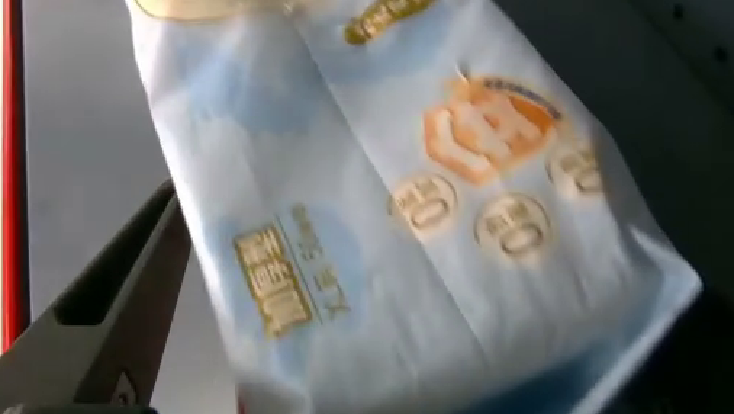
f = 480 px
What is the Euclidean distance between pixel column 264, row 44 and pixel column 115, row 356? Report lengths in centimeters.
Approx. 6.3 centimeters.
What is the Euclidean distance between pixel column 26, row 410 and pixel column 7, row 311? Report lengths in centimeters.
Approx. 15.9 centimeters.
What is the Euclidean distance between pixel column 654, row 84 and pixel column 285, row 82? Report lengths in centimeters.
Approx. 16.9 centimeters.
What is the depth value of pixel column 654, row 84? Report lengths in centimeters.
Approx. 19.6 centimeters.
Where along the depth axis is pixel column 26, row 410, counting from the camera? Report lengths in centimeters.
Approx. 6.4 centimeters.
Let me know the depth of pixel column 7, row 311. Report lengths in centimeters.
Approx. 18.8 centimeters.
